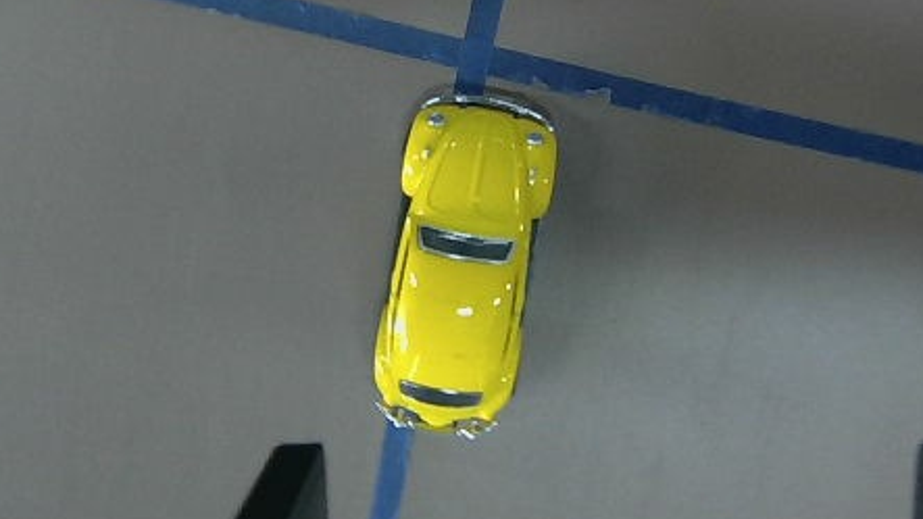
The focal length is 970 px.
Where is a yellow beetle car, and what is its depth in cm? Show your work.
Location: (480, 153)
Endpoints: (437, 428), (490, 94)
Size in pixels = sqrt((490 - 437)^2 + (428 - 94)^2) = 338 px
Physical size: about 10.0 cm
Distance = focal length * physical size / size in pixels = 970 * 10.0 / 338 = 28.7 cm
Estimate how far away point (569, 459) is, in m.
0.318
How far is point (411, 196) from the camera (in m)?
0.294
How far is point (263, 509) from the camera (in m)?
0.125
